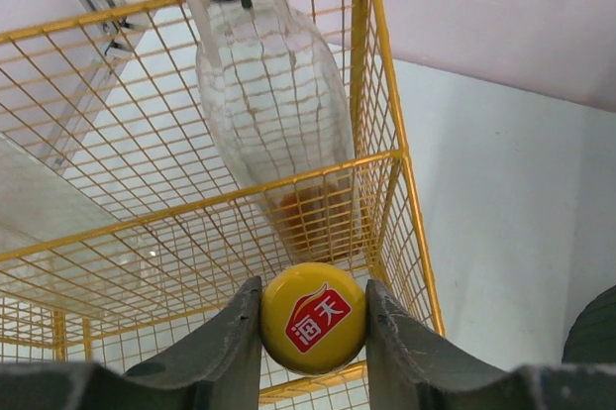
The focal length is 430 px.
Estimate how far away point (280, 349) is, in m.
0.12
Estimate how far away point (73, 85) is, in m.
0.48
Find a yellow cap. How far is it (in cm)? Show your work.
Position in the image: (313, 324)
Edges: (313, 262), (313, 373)
Size in pixels = 373 - 262 = 111 px
Real size ≈ 3.2 cm
Distance from the camera = focal length * real size / size in pixels = 430 * 3.2 / 111 = 12.4 cm
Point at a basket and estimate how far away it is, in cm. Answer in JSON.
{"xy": [28, 297], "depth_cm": 22.1}
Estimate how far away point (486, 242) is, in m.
0.37
